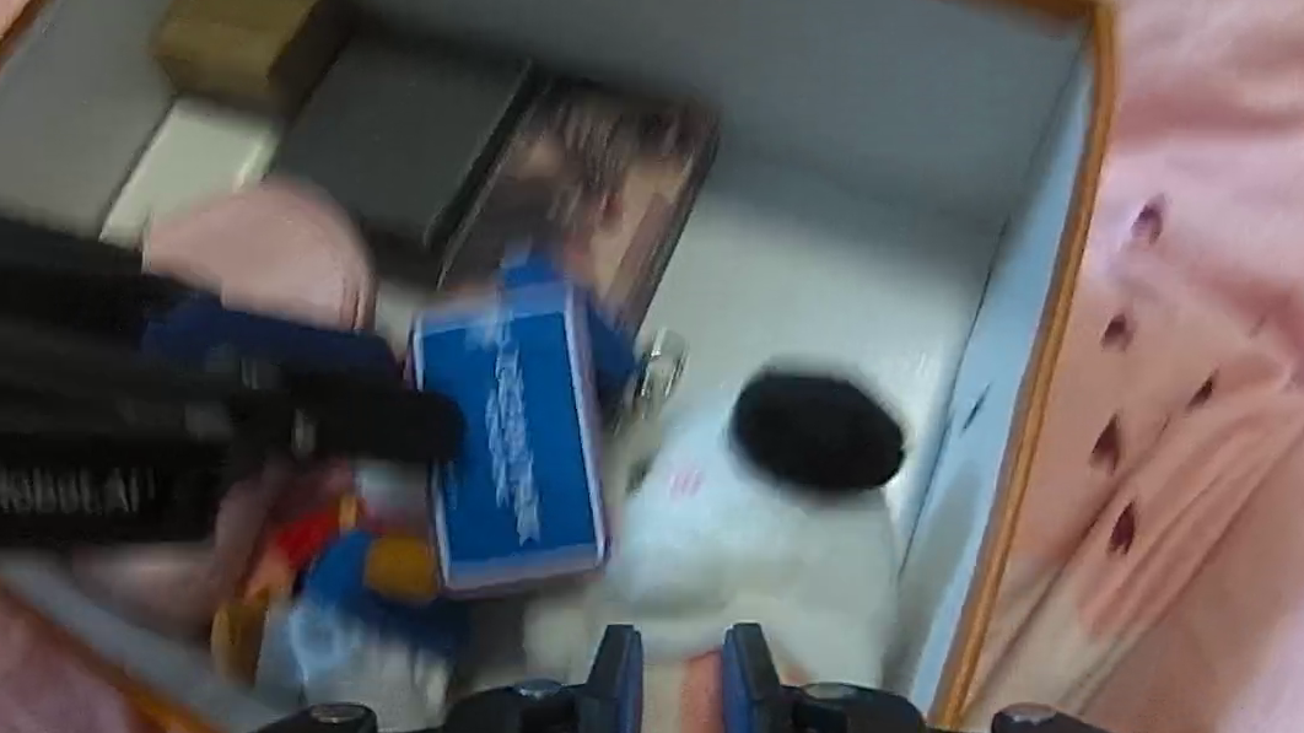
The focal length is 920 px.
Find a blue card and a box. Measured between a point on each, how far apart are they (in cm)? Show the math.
Blue card: at (520, 510), depth ≈ 19.4 cm
Box: at (888, 215), depth ≈ 28.7 cm
Difference in the image plane ≈ 13.3 cm
Depth difference = 28.7 - 19.4 = 9.3 cm
Total distance = √(difference in the image plane² + depth difference²) = √(13.3² + 9.3²) = 16.2 cm
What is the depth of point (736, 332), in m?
0.278
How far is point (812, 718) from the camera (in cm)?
9.7
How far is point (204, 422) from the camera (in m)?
0.117
